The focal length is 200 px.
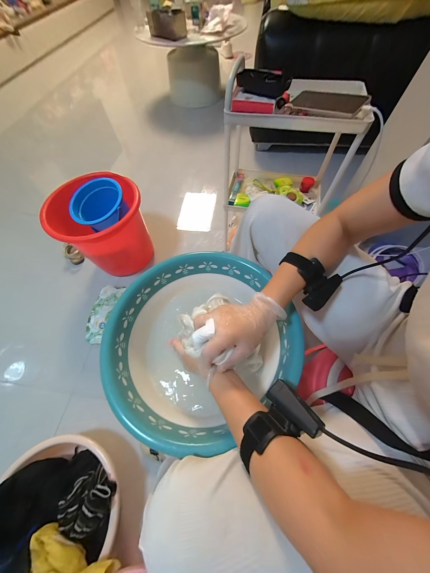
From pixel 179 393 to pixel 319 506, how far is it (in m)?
0.305

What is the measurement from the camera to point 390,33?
794 millimetres

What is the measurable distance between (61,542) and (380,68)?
6.001 feet

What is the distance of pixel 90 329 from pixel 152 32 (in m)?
1.853

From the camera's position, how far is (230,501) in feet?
0.685

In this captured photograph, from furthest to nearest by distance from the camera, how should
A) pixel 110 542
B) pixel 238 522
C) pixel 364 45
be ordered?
pixel 364 45 → pixel 110 542 → pixel 238 522

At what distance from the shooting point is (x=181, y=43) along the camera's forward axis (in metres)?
1.192

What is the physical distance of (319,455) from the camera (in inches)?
10.27

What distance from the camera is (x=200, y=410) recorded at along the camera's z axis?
0.395m

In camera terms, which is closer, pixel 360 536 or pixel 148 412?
pixel 360 536

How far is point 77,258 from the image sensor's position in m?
0.918

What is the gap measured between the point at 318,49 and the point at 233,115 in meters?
0.939

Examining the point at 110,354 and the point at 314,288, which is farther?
the point at 110,354

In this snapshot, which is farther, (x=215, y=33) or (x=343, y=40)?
(x=215, y=33)

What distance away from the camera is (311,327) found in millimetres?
426

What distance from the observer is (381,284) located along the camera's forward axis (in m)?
0.357

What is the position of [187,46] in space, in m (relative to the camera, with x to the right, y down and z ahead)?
(-0.173, -1.485, 1.231)

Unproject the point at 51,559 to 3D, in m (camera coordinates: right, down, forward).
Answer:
(-0.328, 0.550, 0.399)

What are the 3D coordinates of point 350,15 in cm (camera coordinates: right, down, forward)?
(55.4, -110.8, 81.3)

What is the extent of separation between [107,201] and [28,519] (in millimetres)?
949

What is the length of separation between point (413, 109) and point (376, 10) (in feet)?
1.449

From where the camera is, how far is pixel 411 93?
671 mm

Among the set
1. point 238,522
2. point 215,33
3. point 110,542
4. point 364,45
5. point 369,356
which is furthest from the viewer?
point 215,33
